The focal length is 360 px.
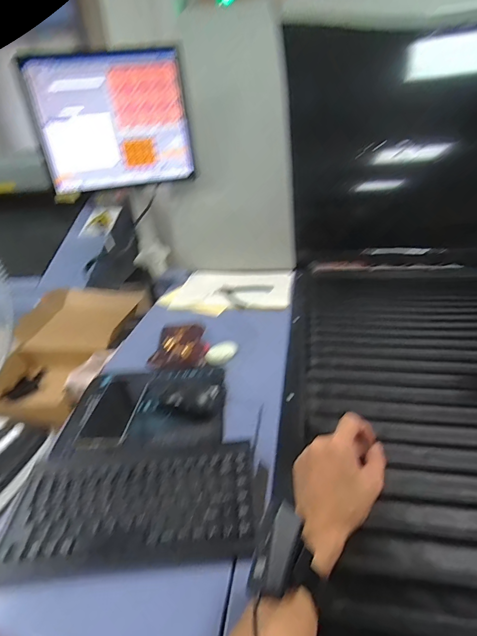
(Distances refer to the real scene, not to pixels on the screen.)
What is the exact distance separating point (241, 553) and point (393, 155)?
117.0 centimetres

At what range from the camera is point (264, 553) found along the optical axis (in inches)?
11.77

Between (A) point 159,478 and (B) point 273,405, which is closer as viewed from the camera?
(A) point 159,478

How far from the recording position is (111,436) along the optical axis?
1.822 feet

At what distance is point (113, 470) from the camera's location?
1.531 feet

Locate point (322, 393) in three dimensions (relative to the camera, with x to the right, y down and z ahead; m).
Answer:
(0.139, 0.124, 0.600)

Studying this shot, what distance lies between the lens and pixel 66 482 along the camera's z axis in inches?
18.17

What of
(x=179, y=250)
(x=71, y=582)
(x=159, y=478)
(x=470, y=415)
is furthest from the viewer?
(x=179, y=250)

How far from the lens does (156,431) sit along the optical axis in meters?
0.569

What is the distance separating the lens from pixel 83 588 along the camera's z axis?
363 millimetres

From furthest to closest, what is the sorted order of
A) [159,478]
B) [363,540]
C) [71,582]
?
[159,478] → [363,540] → [71,582]

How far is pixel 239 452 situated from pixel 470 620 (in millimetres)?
279

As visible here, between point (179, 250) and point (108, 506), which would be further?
point (179, 250)

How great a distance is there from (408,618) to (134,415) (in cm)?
43.5

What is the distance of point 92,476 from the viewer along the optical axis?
18.22 inches

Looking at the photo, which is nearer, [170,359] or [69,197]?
[170,359]

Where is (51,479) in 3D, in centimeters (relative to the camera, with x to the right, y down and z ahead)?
(-24.3, 20.9, 47.0)

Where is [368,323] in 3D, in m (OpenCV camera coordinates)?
(0.290, 0.012, 0.812)

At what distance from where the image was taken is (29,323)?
52.87 inches

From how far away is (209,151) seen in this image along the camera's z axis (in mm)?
1028

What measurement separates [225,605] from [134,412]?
0.319 m

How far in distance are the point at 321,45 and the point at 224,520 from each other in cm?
142.0

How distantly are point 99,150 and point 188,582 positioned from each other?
912 millimetres
